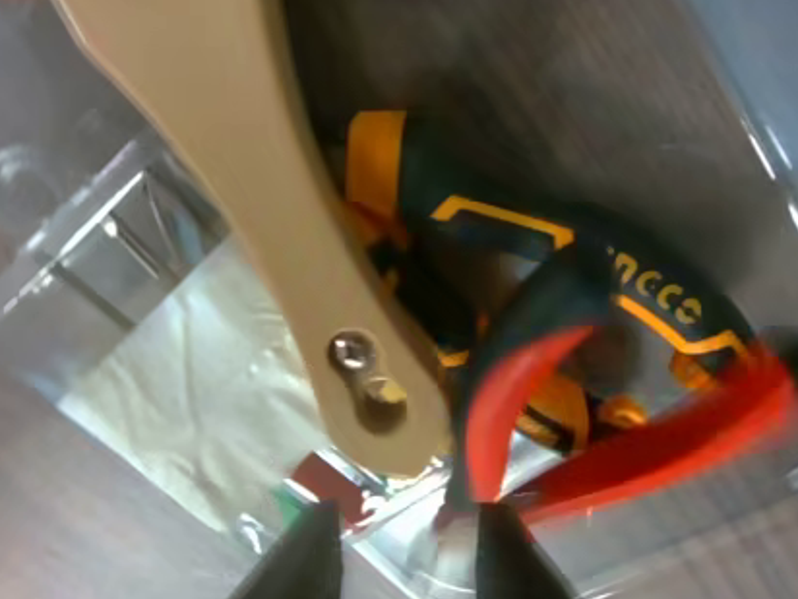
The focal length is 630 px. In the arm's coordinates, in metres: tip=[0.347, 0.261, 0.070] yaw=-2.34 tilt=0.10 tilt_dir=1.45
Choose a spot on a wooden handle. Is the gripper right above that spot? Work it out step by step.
Wooden handle: at (184, 37)
Spot straight below the gripper: (412, 419)
Offset right in the picture ≈ -0.038 m
Offset up in the picture ≈ 0.065 m
Picture right, in the arm's axes = (cos(yaw), sin(yaw)) = (cos(-2.34), sin(-2.34)) = (-0.696, -0.718)
Picture up, in the arm's axes = (-sin(yaw), cos(yaw)) = (0.718, -0.696)
Move = offset right × picture right + offset up × picture up = -0.038 × (-0.696, -0.718) + 0.065 × (0.718, -0.696) = (0.073, -0.018) m
Goal = tip + move = (0.347, 0.261) + (0.073, -0.018) = (0.420, 0.243) m
Length of the move = √(0.073² + (-0.018)²) = 0.075 m
Lined up (within 0.02 m)? 0.075 ≥ 0.02, so no
